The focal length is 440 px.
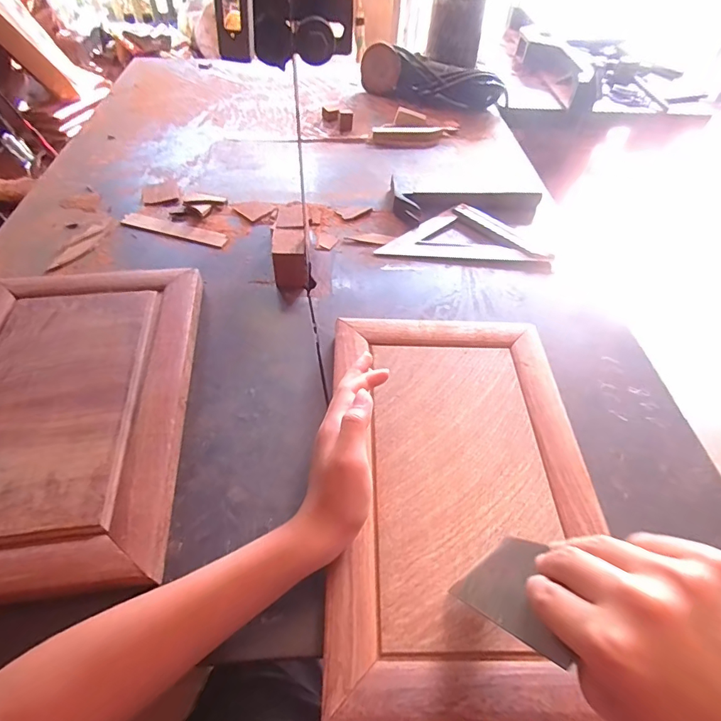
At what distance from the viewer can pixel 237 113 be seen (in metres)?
0.952

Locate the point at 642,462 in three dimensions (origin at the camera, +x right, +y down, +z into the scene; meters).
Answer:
(0.285, 0.103, 0.448)

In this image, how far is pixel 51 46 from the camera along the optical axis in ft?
5.947

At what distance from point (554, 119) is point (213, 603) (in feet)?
4.569

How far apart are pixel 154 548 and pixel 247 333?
0.267 meters

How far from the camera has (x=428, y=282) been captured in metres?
0.615

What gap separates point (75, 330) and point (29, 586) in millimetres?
266

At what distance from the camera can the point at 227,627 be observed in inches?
12.03

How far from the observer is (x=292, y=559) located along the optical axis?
313mm

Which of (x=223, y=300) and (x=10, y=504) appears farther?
(x=223, y=300)

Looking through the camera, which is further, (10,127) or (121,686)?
(10,127)

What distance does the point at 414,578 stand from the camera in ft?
1.141

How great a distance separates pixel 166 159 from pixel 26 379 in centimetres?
53.2

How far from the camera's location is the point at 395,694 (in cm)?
29.9

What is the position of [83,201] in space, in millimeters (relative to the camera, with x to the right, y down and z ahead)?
(-438, -252, 701)

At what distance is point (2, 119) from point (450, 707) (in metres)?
2.173

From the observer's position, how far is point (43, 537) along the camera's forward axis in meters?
0.354

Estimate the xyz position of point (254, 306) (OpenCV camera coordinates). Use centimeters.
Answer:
(-13.9, -7.1, 57.8)

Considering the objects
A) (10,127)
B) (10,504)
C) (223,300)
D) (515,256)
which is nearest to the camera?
(10,504)

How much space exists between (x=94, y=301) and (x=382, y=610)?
45.9cm

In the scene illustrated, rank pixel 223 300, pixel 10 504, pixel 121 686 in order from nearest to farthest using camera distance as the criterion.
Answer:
pixel 121 686 → pixel 10 504 → pixel 223 300

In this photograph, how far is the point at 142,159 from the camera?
0.808m
